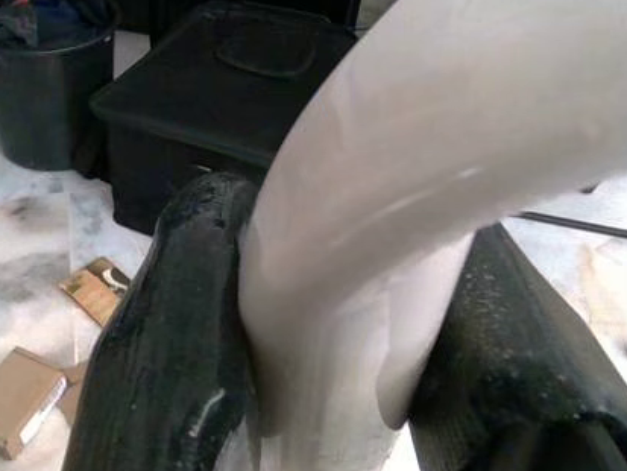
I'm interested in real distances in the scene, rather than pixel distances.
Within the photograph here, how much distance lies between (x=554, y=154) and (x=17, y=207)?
1.075 m

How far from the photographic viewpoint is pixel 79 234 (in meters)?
0.986

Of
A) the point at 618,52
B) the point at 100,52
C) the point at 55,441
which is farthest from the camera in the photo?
the point at 100,52

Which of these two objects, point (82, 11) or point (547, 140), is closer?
point (547, 140)

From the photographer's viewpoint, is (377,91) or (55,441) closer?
(377,91)

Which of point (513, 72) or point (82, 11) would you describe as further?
point (82, 11)

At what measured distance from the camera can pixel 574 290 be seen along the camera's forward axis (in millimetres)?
1097

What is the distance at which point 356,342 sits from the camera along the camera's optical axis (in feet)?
0.221

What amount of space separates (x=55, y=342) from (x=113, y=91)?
37.8 cm

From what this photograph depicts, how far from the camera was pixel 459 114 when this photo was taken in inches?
2.96

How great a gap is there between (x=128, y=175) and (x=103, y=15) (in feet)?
0.991

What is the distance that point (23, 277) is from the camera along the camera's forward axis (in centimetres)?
90.9

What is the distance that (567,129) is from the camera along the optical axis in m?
0.071

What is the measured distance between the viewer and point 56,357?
831 mm

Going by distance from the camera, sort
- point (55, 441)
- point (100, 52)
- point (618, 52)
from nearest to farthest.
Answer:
point (618, 52) < point (55, 441) < point (100, 52)

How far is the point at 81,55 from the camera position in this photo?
36.54 inches

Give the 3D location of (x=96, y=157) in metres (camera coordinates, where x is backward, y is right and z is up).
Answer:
(-1.065, -0.393, 0.143)

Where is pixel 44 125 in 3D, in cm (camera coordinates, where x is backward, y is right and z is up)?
(-99.6, -46.1, 19.0)

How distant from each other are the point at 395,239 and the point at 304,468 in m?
0.035

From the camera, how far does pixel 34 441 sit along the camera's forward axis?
2.472 ft

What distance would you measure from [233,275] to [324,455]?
0.030 meters

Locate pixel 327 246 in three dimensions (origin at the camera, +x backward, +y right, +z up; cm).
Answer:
(-8.1, 0.2, -0.1)

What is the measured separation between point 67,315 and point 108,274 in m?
0.086
